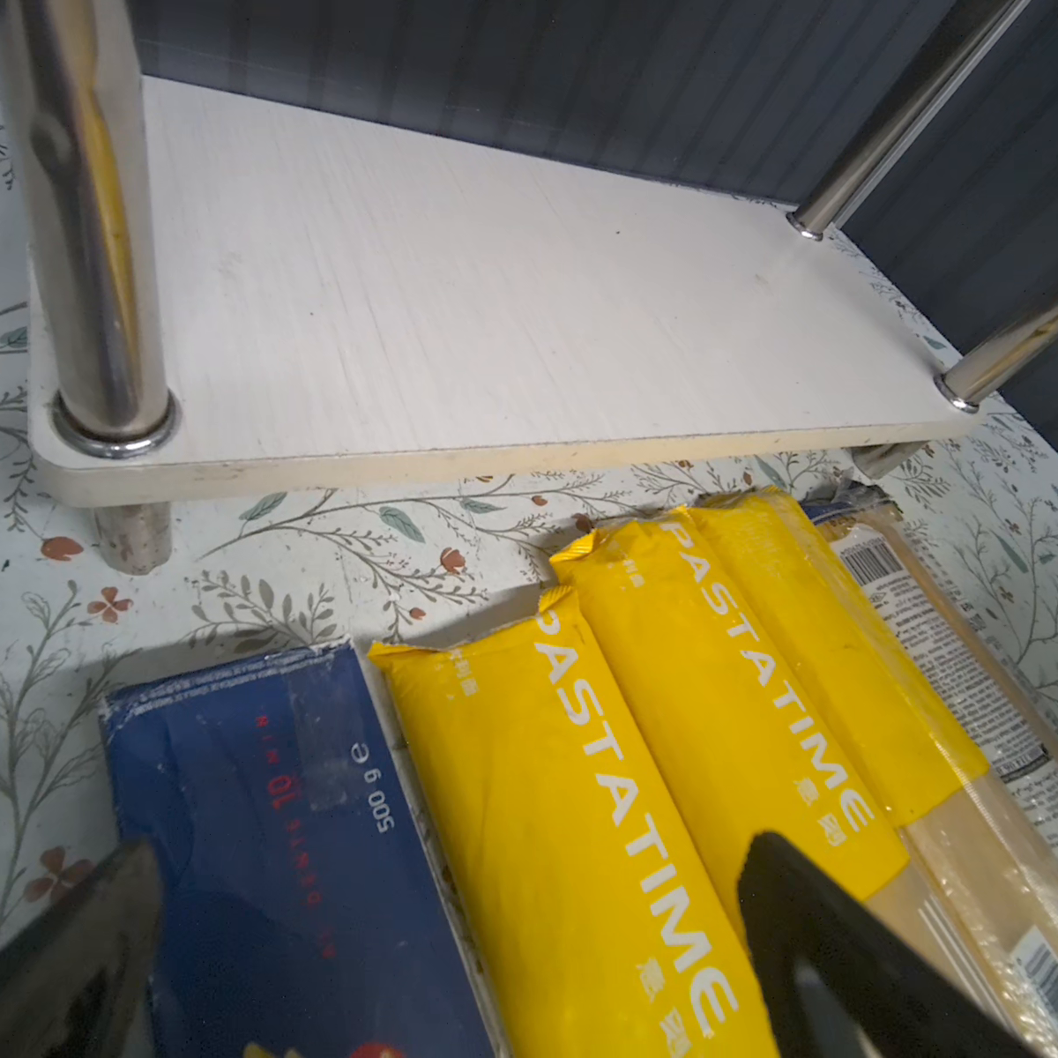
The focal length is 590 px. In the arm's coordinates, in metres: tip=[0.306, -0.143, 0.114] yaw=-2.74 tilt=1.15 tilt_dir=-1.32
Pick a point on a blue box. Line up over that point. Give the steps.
Blue box: pixel (282, 825)
Where the gripper would land: (362, 925)
Offset right in the picture ≈ -0.022 m
Offset up in the picture ≈ 0.019 m
Picture right, in the arm's axes = (cos(yaw), sin(yaw)) = (cos(-2.74), sin(-2.74)) = (-0.920, -0.391)
Picture up, in the arm's axes = (-sin(yaw), cos(yaw)) = (0.391, -0.920)
Move = offset right * picture right + offset up * picture up = -0.022 * (-0.920, -0.391) + 0.019 * (0.391, -0.920) = (0.028, -0.009) m
New position = tip + move = (0.306, -0.143) + (0.028, -0.009) = (0.334, -0.152) m
Distance to move = sqrt(0.028^2 + (-0.009)^2) = 0.029 m
Lined up before moving (within 0.02 m)? 0.029 >= 0.02, so no
